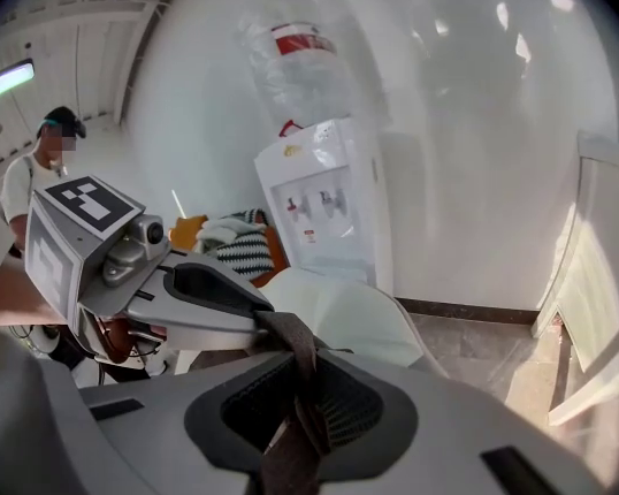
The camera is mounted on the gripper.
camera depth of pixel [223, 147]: 912 mm
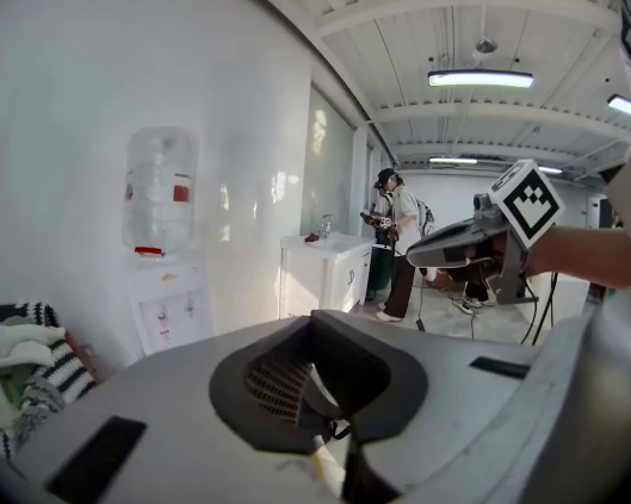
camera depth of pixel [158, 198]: 446 mm
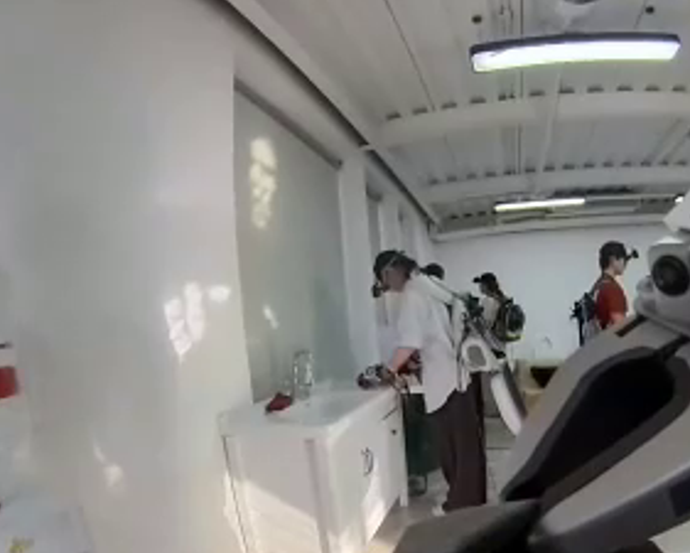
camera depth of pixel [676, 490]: 70 mm
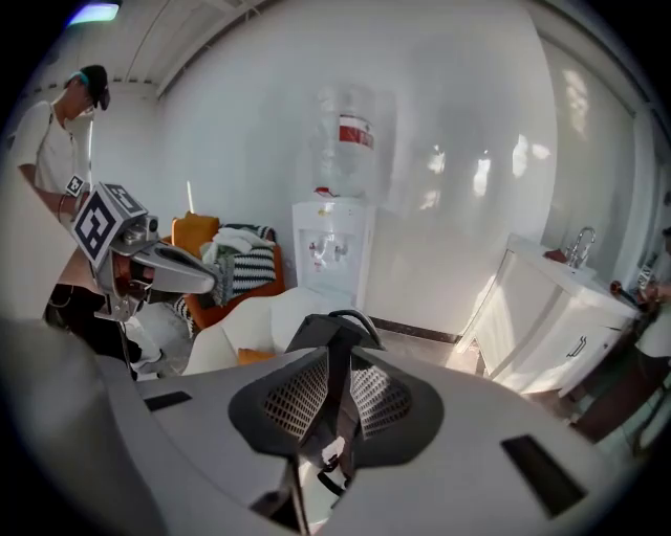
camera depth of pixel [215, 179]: 1042 mm
